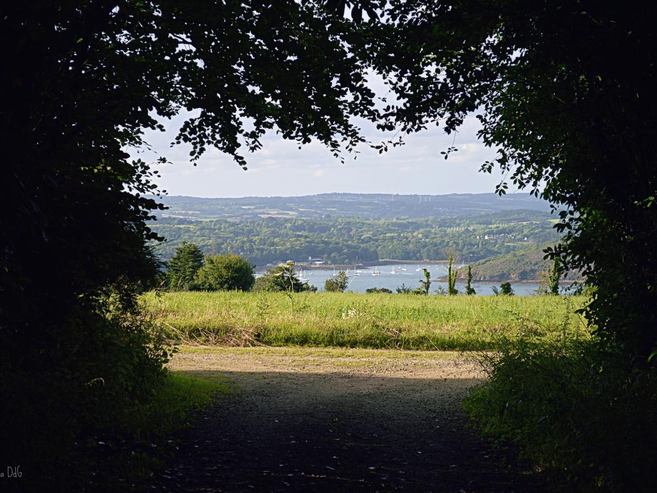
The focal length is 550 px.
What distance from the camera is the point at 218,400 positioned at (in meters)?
8.44

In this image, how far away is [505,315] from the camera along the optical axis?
18.5 metres

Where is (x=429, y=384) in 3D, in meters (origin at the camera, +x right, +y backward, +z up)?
(1.97, -10.60, -2.69)

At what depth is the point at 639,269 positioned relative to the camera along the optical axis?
5.02 metres

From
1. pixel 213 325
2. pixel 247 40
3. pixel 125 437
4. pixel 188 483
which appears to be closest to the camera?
pixel 188 483

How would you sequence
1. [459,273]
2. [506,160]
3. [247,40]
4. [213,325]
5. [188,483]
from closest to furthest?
[188,483] < [247,40] < [506,160] < [213,325] < [459,273]

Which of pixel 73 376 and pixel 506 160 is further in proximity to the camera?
pixel 506 160

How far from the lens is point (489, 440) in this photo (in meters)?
6.16

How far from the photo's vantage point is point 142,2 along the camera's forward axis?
632cm

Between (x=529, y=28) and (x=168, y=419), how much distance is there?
576 cm

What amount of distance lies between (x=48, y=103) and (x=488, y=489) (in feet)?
16.3

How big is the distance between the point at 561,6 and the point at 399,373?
861 cm

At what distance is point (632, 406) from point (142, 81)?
239 inches

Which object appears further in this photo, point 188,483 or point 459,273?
point 459,273

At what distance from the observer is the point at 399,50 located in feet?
23.0

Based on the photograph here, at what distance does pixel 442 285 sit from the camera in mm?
37585

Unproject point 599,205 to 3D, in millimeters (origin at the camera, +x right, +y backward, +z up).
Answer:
(2659, -5305, 403)

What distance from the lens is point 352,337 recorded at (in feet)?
53.2

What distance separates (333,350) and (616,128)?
36.9 ft

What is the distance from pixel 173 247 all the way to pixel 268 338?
45665 millimetres

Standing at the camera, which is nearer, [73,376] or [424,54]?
[73,376]

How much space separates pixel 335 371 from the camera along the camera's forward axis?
12.2 m

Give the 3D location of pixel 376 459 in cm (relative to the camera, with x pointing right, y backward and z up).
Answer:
(49, -558, -218)
